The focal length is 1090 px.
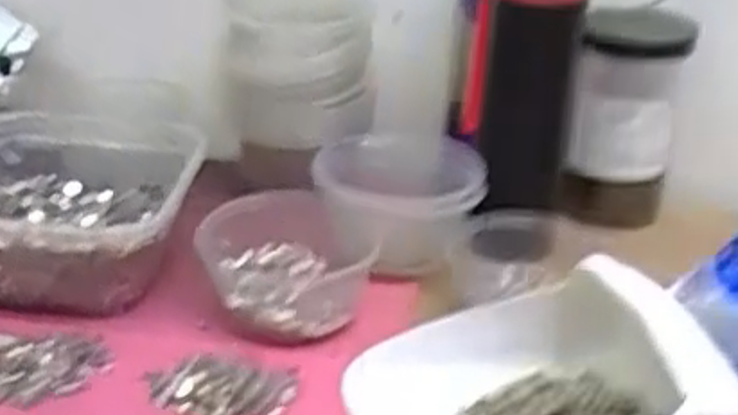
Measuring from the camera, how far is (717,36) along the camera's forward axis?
32.85 inches

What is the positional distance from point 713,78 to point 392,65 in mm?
249

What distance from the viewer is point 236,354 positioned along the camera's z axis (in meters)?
0.654

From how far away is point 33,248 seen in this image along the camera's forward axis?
67.5 cm

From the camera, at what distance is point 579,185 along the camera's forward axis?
849mm

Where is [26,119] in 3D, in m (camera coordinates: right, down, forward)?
(-0.260, -0.067, 0.815)

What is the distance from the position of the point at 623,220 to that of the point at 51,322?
17.29 inches

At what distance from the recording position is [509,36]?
0.773 metres

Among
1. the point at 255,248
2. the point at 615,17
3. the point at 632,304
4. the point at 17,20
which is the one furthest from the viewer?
the point at 17,20

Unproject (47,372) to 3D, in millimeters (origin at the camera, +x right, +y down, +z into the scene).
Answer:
(-187, 96, 620)

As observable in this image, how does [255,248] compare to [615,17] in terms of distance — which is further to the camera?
[615,17]

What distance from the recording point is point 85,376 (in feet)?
2.049

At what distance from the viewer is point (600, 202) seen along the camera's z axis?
0.848 metres

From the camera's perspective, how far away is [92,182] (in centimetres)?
79.1

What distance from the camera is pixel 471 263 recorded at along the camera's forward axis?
739 mm

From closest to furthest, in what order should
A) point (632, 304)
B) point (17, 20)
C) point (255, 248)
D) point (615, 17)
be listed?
point (632, 304)
point (255, 248)
point (615, 17)
point (17, 20)

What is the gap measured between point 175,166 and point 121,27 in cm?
17.3

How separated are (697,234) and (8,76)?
0.554 m

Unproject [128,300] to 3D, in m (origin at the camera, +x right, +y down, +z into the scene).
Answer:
(-0.154, 0.060, 0.688)

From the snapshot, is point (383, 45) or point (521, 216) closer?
point (521, 216)

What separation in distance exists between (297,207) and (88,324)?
156 mm

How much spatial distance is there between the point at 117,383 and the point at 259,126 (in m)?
0.261

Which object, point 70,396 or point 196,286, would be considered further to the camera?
point 196,286
